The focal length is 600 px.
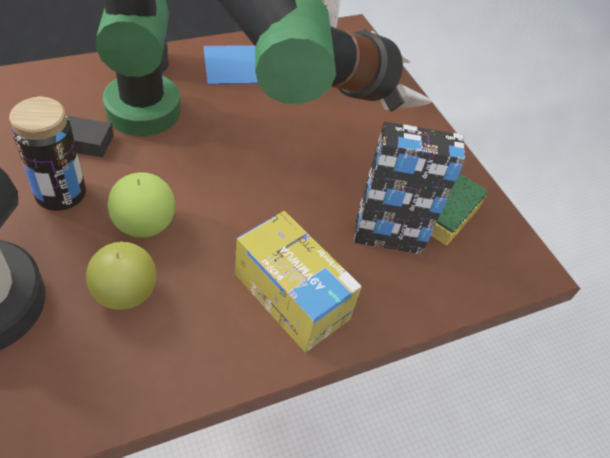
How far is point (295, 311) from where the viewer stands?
1.999 ft

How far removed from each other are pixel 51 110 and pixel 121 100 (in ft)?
0.562

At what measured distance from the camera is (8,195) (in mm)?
537

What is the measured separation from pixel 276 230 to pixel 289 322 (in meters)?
0.098

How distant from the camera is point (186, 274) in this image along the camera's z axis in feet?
2.245

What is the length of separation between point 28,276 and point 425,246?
1.462ft

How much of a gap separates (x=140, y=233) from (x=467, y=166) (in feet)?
1.498

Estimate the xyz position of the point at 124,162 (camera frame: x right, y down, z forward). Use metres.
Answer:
(-0.234, -0.086, 0.779)

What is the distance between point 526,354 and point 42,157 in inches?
45.68

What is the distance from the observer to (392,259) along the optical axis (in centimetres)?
73.3

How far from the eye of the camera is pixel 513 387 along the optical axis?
4.426 feet

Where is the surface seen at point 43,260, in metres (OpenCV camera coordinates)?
(-0.294, 0.036, 0.673)

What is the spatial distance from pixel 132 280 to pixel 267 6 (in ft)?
0.977

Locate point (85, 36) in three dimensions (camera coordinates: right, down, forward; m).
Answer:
(-0.444, -0.388, 1.213)

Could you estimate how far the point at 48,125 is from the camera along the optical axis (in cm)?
62.2

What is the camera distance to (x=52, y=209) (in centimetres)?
70.9

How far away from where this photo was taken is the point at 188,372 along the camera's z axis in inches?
24.07

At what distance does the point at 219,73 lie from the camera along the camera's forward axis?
911 mm
